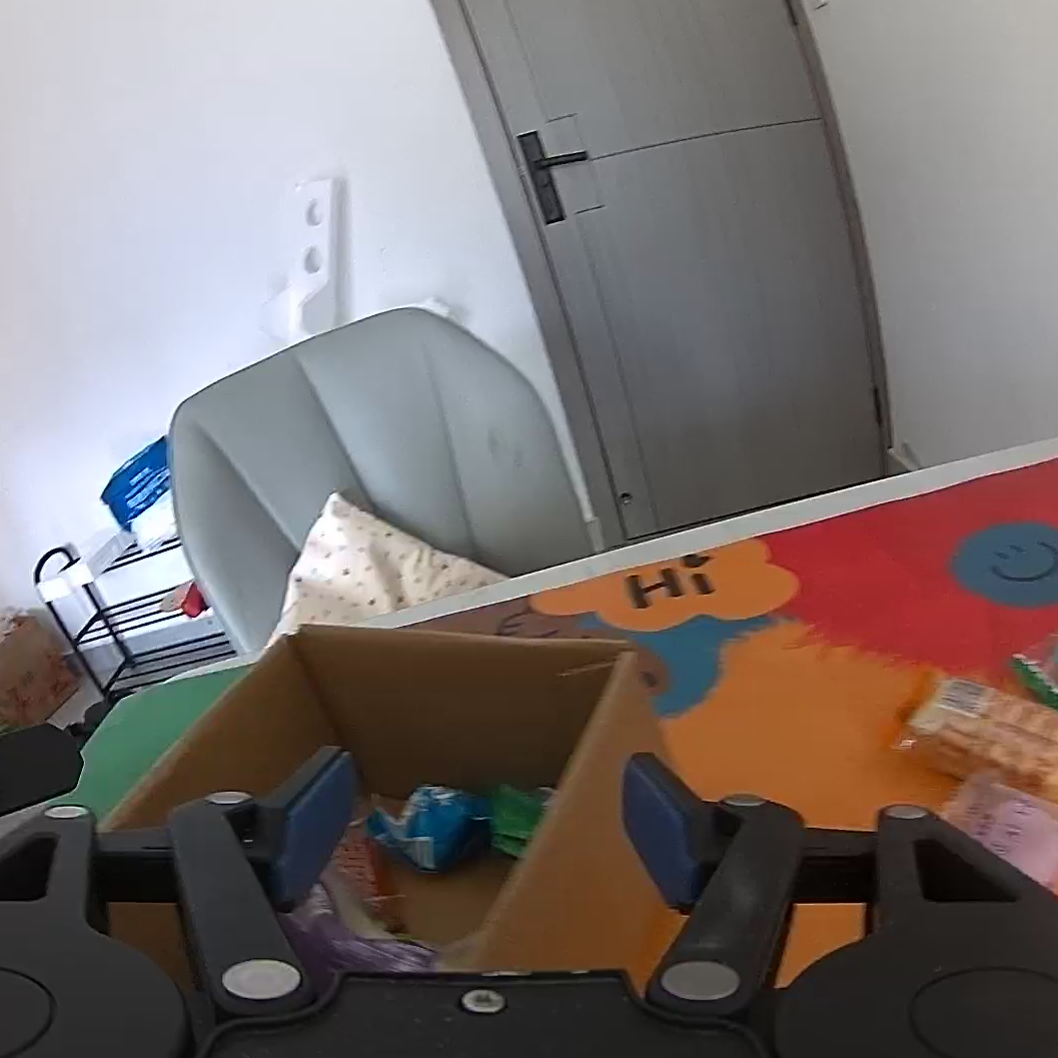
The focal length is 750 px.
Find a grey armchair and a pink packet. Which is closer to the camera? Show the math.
Grey armchair: pixel (382, 467), depth ≈ 91.9 cm
Pink packet: pixel (1023, 825), depth ≈ 19.7 cm
Comparison: 19.7 < 91.9
Answer: pink packet
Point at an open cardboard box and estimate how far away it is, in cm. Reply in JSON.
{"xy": [419, 688], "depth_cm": 28.9}
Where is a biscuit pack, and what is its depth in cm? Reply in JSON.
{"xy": [1002, 736], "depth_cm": 23.3}
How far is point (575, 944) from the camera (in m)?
0.184
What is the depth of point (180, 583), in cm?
209.3
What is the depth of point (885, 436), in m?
1.822
